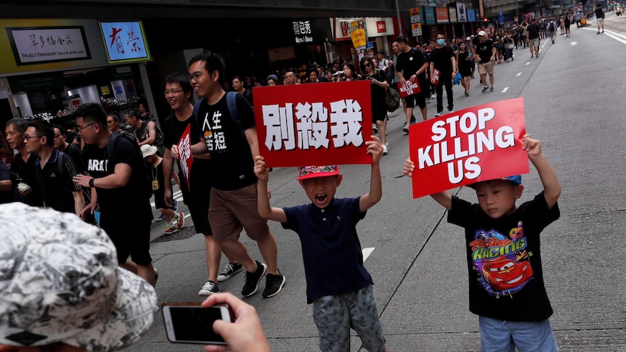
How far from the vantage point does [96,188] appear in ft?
14.5

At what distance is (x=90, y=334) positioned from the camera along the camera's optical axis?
1008 millimetres

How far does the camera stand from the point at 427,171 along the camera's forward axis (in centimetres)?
259

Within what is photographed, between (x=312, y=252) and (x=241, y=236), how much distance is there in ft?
13.0

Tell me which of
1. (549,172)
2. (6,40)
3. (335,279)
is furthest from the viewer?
(6,40)

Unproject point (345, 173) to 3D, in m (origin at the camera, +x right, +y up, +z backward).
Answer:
(0.55, 0.05, -8.78)

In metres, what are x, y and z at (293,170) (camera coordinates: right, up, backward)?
(-0.40, 0.11, -10.59)

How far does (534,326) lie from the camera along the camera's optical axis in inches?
90.5

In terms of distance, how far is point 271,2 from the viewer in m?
21.4

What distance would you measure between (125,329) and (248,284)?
3578mm

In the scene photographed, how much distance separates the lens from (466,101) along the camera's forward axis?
48.6 ft

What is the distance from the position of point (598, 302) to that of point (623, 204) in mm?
1984

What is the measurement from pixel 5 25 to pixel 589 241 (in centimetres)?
1250

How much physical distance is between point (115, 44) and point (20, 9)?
9.10ft

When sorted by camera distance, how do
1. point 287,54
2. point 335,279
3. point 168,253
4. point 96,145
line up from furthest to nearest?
point 287,54 > point 168,253 > point 96,145 > point 335,279

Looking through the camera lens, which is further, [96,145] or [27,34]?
[27,34]

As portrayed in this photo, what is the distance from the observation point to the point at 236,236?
4.52 meters

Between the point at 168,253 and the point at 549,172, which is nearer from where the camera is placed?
the point at 549,172

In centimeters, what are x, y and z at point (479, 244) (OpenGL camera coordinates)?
(80, -33, -245)

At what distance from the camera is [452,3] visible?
5634 cm

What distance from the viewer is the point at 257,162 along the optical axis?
289 cm

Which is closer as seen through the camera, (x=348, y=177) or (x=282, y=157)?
(x=282, y=157)

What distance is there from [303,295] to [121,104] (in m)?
12.4
